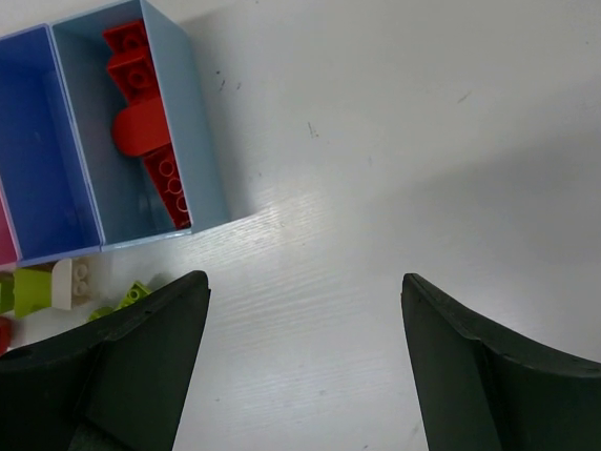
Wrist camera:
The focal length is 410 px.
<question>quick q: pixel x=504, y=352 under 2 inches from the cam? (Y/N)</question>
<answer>N</answer>
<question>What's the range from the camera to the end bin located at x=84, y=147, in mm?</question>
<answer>307 millimetres</answer>
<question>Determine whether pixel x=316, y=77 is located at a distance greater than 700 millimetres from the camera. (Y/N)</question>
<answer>N</answer>
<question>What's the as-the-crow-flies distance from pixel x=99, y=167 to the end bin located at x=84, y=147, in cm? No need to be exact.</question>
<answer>2 centimetres</answer>
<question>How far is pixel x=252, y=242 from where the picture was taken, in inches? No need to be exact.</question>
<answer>14 inches</answer>
